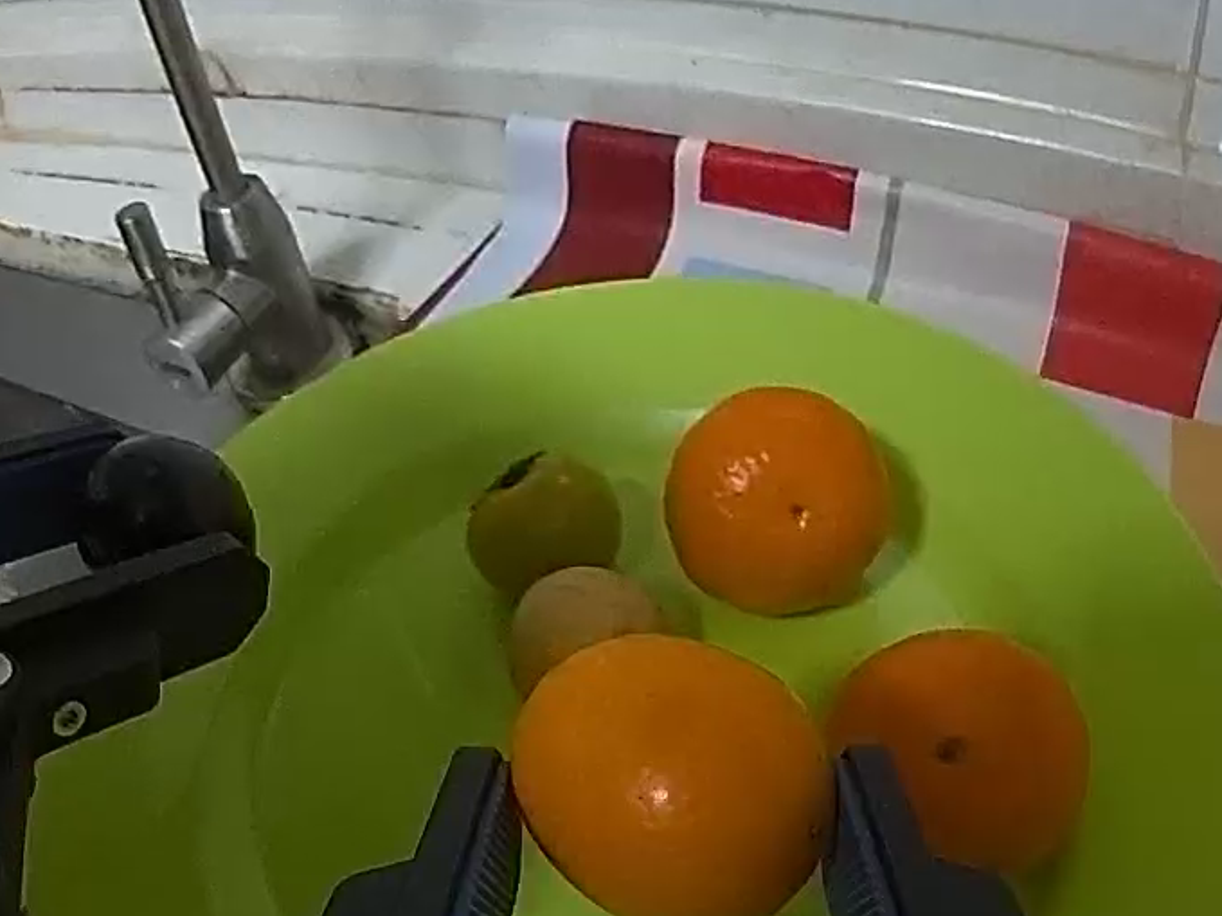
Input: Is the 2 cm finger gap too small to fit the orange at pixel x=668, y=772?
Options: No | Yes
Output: Yes
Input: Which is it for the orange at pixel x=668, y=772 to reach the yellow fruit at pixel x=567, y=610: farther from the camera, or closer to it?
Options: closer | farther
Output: farther
